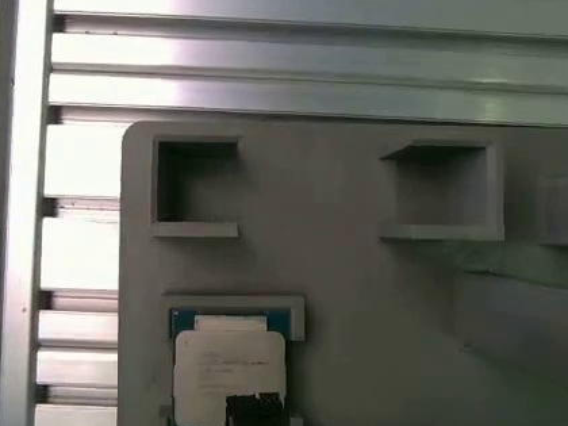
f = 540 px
The surface at (43, 180) is how far from the camera? A rough figure will do. Answer in a sentence. -> I'd estimate 23 cm.
Tell me the distance from the viewpoint to the cpu seen at (226, 367). A rough figure will do. Tell me briefly. -> Roughly 21 cm.
Between the surface at (494, 322) and the surface at (368, 34), which is nearer the lens? Answer in a sentence. -> The nearer one is the surface at (494, 322).
What is the true 3D distance from the cpu seen at (226, 367) to the surface at (368, 34)? A rough figure will do. Tell me briefly. -> About 16 cm, straight-line.
Guess how far the surface at (62, 79) is from the lens. A rough figure will do. Tell me briefly. -> Around 23 cm.
What's the depth to the surface at (478, 33)? A rough figure will do. Tell me briefly. -> Somewhere near 25 cm.
